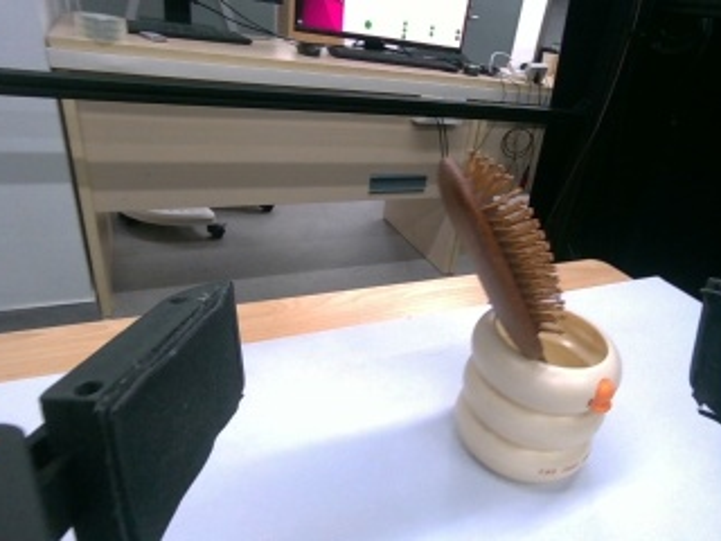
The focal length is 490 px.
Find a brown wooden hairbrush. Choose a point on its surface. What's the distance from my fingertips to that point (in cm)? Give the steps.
Where the fingertips would meet: at (454, 302), depth ≈ 11.4 cm
Brown wooden hairbrush: at (487, 206), depth ≈ 25.5 cm
Ahead = object depth − fingertip depth = 25.5 − 11.4 = 14.1 cm
Right of the fingertips ≈ 2.9 cm
Down from the fingertips ≈ -4.1 cm
Total distance = √(ahead² + right² + down²) = √(14.1² + 2.9² + (-4.1)²) = 15.0 cm
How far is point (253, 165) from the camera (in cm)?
141.1
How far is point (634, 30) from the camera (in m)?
1.32
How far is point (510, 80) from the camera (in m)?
1.70
